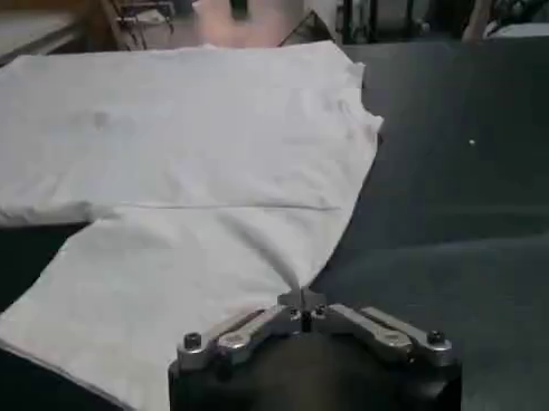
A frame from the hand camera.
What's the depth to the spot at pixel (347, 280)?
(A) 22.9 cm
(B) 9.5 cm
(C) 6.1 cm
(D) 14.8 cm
A
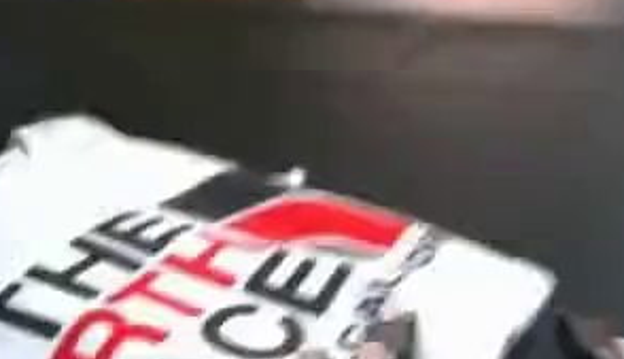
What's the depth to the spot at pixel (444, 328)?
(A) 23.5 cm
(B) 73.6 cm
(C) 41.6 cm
A
